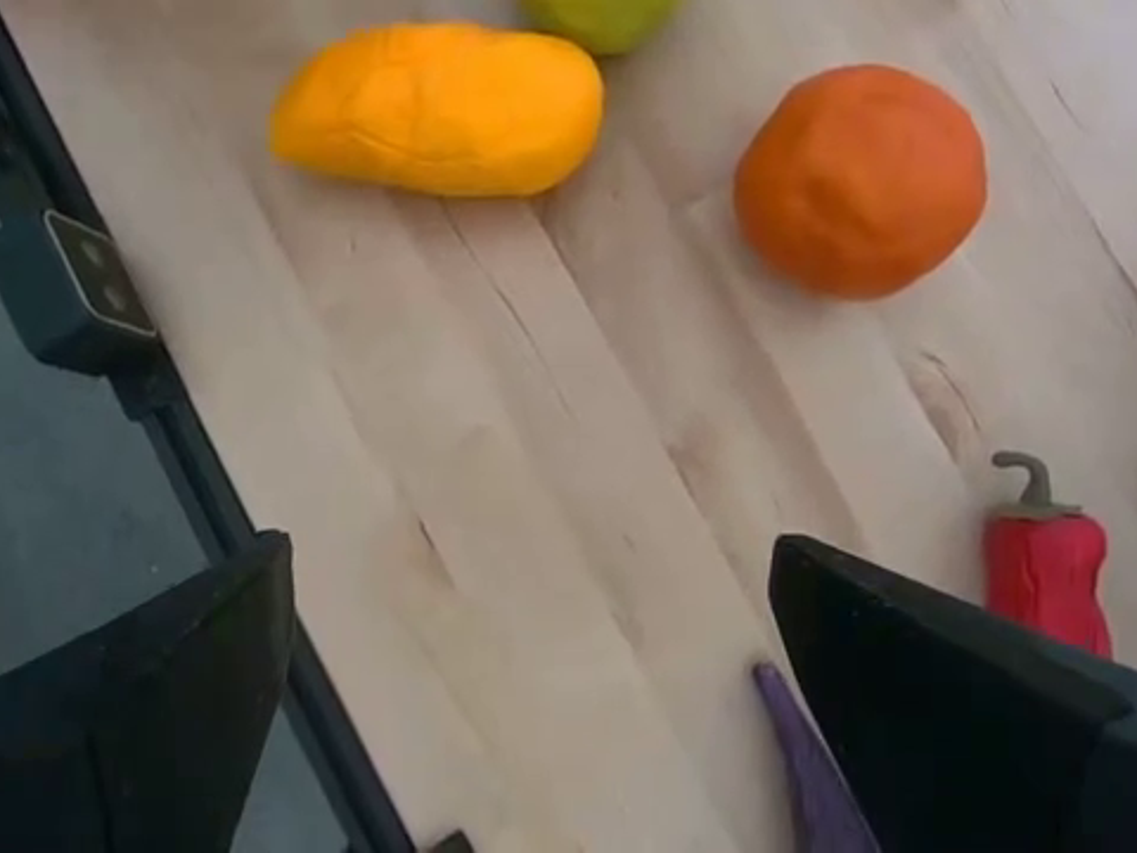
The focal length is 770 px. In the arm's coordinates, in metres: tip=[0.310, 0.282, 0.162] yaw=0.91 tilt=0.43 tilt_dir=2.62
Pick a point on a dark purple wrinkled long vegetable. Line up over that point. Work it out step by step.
Dark purple wrinkled long vegetable: at (813, 771)
Where the gripper would land: (532, 515)
Gap right in the image ≈ 0.099 m
Gap up in the image ≈ -0.088 m
Image right, in the arm's axes = (cos(yaw), sin(yaw)) = (cos(0.91), sin(0.91)) = (0.614, 0.790)
Image up, in the arm's axes = (-sin(yaw), cos(yaw)) = (-0.790, 0.614)
Move = gap right · image right + gap up · image up = 0.099 · (0.614, 0.790) + (-0.088) · (-0.790, 0.614) = (0.130, 0.024) m
Goal = tip + move = (0.310, 0.282) + (0.130, 0.024) = (0.440, 0.306) m
Distance to move = √(0.130² + 0.024²) = 0.132 m
Already lined up (within 0.02 m)? 0.132 ≥ 0.02, so no
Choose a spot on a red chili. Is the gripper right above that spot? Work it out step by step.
Red chili: at (1043, 541)
Where the gripper would land: (532, 515)
Gap right in the image ≈ 0.171 m
Gap up in the image ≈ -0.006 m
Image right, in the arm's axes = (cos(yaw), sin(yaw)) = (cos(0.91), sin(0.91)) = (0.614, 0.790)
Image up, in the arm's axes = (-sin(yaw), cos(yaw)) = (-0.790, 0.614)
Move = gap right · image right + gap up · image up = 0.171 · (0.614, 0.790) + (-0.006) · (-0.790, 0.614) = (0.110, 0.131) m
Goal = tip + move = (0.310, 0.282) + (0.110, 0.131) = (0.420, 0.413) m
Distance to move = √(0.110² + 0.131²) = 0.171 m
Lined up (within 0.02 m)? 0.171 ≥ 0.02, so no
